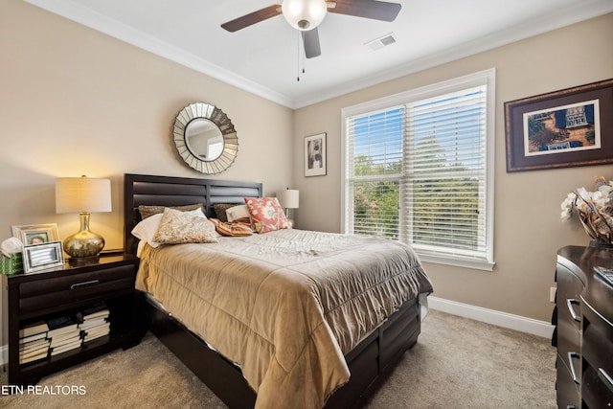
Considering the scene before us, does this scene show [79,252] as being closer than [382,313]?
No

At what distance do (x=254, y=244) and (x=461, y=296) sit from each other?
228cm

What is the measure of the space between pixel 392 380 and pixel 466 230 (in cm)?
176

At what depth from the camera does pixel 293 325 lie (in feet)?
3.55

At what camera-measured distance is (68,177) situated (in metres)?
2.06

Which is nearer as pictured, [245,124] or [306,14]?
[306,14]

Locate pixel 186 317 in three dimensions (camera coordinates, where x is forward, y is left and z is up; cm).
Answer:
(166, 77, -73)

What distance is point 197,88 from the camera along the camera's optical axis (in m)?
3.11

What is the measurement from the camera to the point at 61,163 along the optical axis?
2.19 meters

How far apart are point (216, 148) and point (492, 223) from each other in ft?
10.5

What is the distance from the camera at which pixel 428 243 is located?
3006 millimetres

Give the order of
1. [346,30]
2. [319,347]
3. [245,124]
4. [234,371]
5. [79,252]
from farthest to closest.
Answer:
[245,124]
[346,30]
[79,252]
[234,371]
[319,347]

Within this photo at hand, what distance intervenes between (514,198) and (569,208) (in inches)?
15.7

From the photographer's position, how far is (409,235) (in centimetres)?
313

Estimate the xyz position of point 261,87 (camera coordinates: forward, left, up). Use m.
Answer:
(3.75, 0.66, 1.70)

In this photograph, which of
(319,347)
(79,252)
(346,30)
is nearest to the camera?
(319,347)

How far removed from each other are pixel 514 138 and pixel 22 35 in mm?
4258

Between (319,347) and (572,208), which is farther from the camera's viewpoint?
(572,208)

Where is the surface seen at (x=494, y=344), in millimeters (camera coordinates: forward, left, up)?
(2205, -1610, -1196)

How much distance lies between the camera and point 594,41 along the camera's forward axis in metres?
2.12

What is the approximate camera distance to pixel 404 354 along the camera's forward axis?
2051 mm

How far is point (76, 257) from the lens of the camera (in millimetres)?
2059

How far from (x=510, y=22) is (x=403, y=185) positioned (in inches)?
70.0
